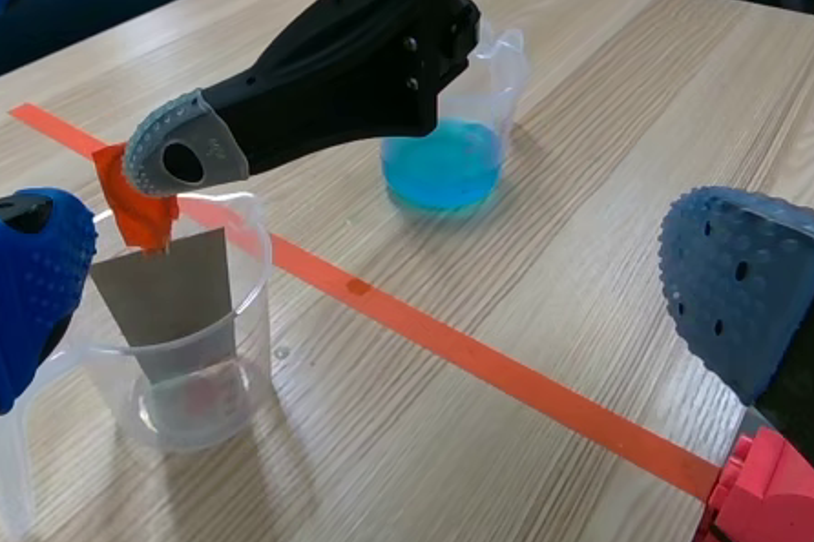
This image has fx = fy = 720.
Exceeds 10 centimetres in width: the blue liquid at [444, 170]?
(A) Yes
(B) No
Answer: B
